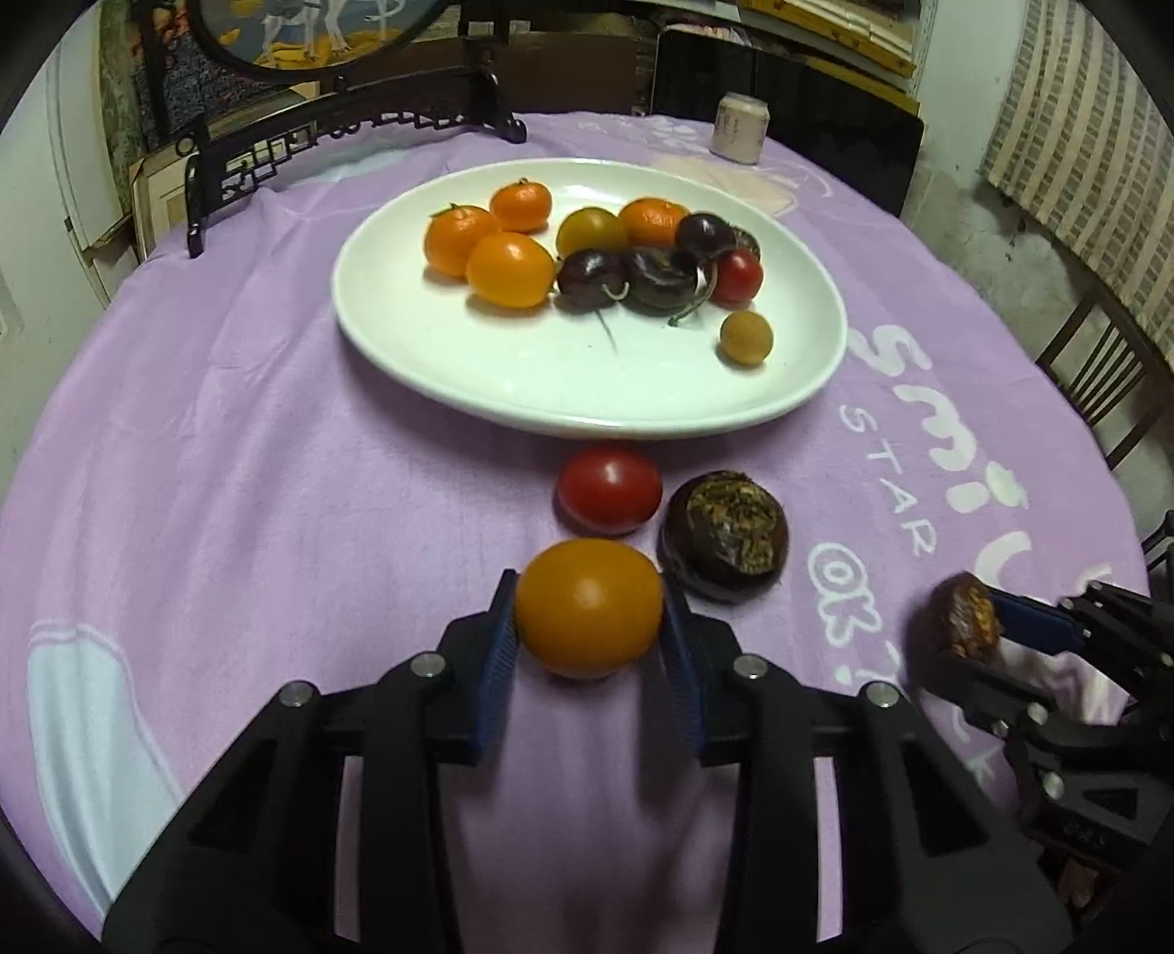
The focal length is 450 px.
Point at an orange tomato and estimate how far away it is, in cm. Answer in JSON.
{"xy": [588, 608], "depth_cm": 9.5}
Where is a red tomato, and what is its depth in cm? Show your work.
Pixel: (609, 489)
Opposite edges: (555, 484), (662, 497)
Size in pixels = sqrt((662 - 555)**2 + (497 - 484)**2) = 108 px
Physical size ~ 3.3 cm
Distance from the camera = focal length * physical size / size in pixels = 450 * 3.3 / 108 = 13.8 cm
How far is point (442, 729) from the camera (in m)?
0.064
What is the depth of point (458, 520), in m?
0.146
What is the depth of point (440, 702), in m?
0.071
